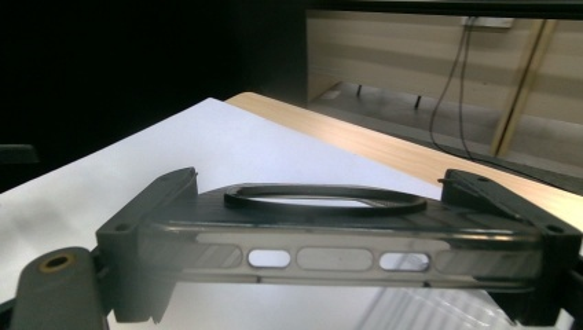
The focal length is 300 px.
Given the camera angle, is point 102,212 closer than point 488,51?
Yes

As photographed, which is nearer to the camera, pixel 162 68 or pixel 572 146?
pixel 162 68

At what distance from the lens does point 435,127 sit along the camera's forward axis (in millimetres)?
1683

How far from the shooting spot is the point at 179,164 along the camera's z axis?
1.605 feet

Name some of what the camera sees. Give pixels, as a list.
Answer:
- ring (323,195)

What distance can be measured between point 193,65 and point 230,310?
3.392ft

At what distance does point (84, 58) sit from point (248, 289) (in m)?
0.856

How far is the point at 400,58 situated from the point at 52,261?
157.8cm

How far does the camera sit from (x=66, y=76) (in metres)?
0.799

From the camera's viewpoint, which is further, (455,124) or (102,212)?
(455,124)

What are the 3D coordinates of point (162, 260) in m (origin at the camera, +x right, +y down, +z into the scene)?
(-0.028, 0.021, 0.065)

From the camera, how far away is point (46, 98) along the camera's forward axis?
770mm

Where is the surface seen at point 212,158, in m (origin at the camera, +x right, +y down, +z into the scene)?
(-0.129, -0.009, 0.491)

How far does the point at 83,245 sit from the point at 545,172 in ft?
5.470

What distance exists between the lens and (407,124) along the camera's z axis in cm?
175.8

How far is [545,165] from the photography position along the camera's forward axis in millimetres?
1338

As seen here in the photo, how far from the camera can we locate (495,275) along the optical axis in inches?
2.49

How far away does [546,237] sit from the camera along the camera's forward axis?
0.062 m
